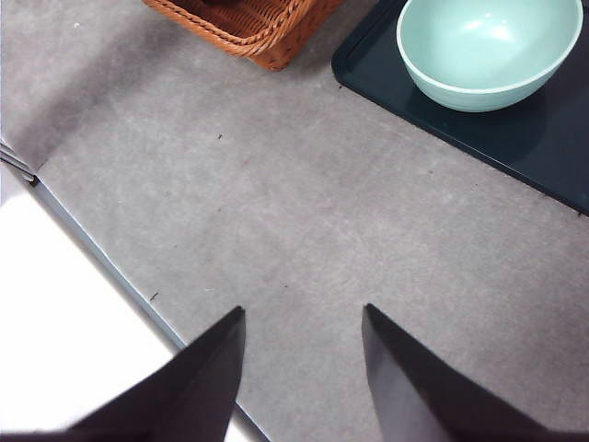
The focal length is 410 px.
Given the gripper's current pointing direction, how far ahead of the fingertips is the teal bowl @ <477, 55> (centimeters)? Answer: 26.4 cm
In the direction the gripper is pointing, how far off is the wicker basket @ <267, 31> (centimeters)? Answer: 27.0 cm
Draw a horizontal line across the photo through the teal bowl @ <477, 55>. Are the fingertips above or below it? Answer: below
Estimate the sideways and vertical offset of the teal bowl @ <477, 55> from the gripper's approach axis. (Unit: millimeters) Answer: right 144 mm, up 74 mm
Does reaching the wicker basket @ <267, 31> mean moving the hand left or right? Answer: left
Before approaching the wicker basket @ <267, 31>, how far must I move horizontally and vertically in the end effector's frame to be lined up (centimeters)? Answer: left 2.9 cm, up 9.2 cm
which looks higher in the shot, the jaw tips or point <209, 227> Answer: point <209, 227>
